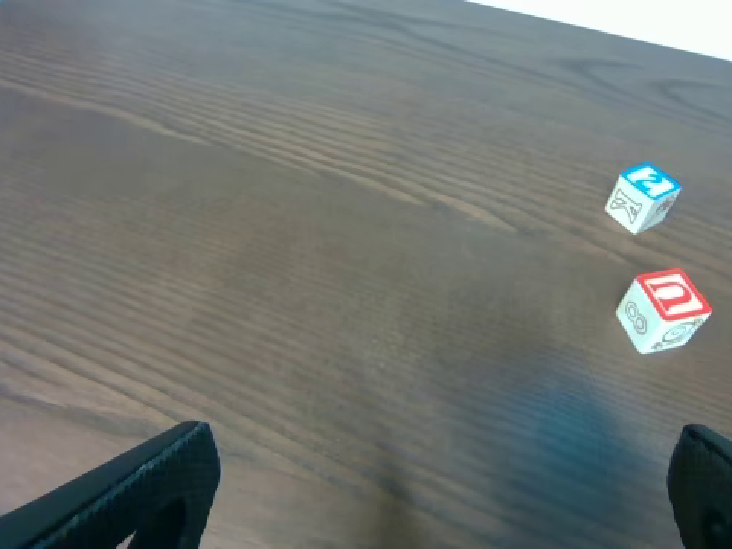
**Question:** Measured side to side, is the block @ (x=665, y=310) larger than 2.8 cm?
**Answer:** yes

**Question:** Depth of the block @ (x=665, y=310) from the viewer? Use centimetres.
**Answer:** 24.5 cm

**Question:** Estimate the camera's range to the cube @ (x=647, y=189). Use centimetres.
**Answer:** 30.7 cm

